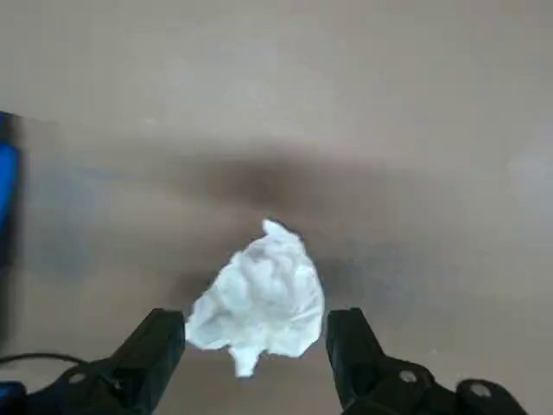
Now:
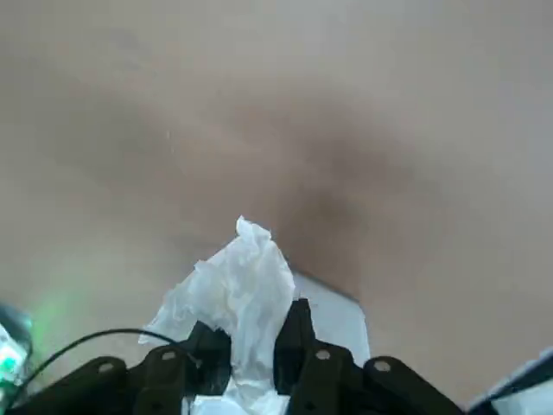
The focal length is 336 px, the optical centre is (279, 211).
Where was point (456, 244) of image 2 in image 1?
out of view
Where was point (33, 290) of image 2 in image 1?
out of view
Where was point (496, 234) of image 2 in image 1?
out of view
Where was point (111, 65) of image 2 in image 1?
out of view
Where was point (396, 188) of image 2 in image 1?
out of view
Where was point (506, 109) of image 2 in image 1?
out of view
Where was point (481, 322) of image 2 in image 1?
out of view
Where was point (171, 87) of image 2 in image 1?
out of view
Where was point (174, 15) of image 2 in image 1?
out of view
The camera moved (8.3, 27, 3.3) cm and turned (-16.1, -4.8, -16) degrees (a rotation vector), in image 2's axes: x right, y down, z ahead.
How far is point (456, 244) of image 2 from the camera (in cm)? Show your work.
In image 1: out of view, so can't triangulate
Depth ~ 33.1 cm
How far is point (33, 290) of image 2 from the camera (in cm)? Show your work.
In image 1: out of view, so can't triangulate
Depth ~ 44.8 cm
